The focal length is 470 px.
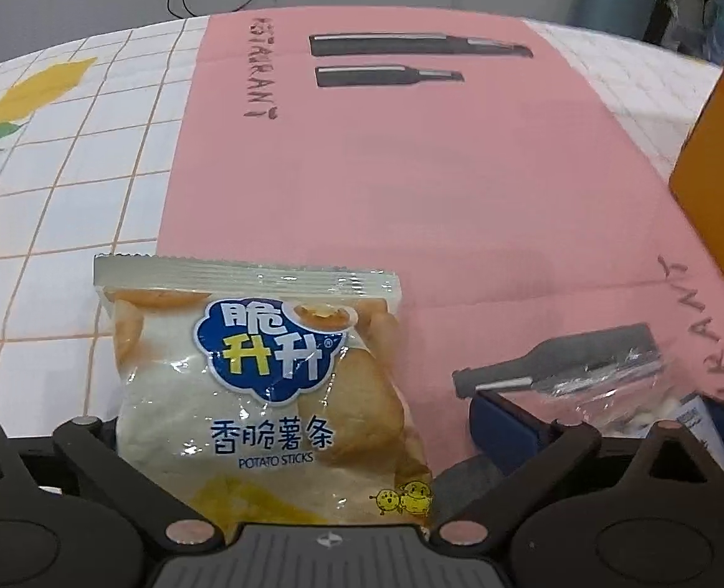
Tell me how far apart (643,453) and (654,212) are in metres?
0.196

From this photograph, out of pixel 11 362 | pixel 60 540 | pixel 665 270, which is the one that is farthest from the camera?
pixel 665 270

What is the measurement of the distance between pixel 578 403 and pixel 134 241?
19.1cm

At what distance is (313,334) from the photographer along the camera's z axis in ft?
0.379

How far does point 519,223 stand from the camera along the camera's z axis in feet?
0.671

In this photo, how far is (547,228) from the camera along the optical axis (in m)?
0.204

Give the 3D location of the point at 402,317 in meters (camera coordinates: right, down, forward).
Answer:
(0.015, 0.009, 0.171)

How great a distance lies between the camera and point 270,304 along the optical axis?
11.8 cm

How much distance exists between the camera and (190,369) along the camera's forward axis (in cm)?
10.1

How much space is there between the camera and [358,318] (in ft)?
0.440

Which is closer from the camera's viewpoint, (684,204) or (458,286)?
(458,286)

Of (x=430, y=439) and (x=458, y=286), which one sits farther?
(x=458, y=286)

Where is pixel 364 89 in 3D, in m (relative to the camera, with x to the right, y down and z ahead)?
(0.003, -0.122, 0.261)

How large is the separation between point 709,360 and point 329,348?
0.579ft

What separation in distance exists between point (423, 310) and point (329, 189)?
0.244ft

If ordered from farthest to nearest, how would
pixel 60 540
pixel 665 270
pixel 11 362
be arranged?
pixel 665 270 > pixel 11 362 > pixel 60 540

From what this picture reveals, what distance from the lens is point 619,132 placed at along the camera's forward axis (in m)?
0.264

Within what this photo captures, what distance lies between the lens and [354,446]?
0.115 m

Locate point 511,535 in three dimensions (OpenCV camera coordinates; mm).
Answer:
(24, 37, 63)

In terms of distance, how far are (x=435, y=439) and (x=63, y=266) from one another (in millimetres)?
168

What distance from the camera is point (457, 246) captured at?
0.194 m

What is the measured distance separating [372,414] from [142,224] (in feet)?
0.454

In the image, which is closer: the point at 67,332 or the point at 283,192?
the point at 67,332
